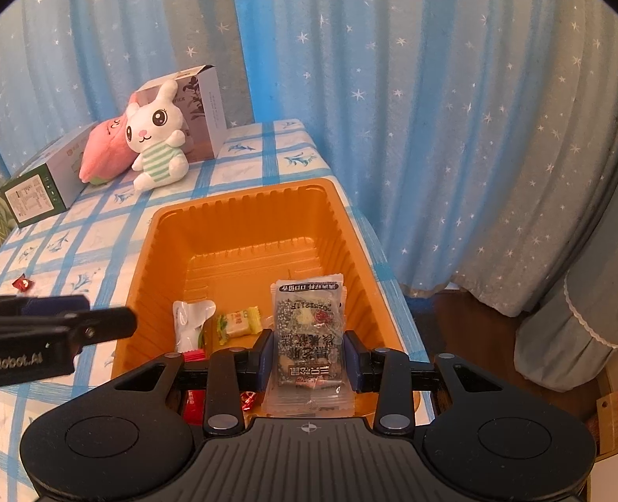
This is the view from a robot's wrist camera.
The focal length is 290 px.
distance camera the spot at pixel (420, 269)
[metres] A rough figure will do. ~1.06 metres
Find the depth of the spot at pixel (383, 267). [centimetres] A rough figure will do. ~32 centimetres
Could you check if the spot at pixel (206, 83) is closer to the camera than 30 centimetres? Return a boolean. False
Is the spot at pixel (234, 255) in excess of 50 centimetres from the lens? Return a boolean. False
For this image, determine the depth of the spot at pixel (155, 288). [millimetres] ~261 millimetres
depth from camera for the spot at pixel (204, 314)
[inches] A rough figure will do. ~10 inches
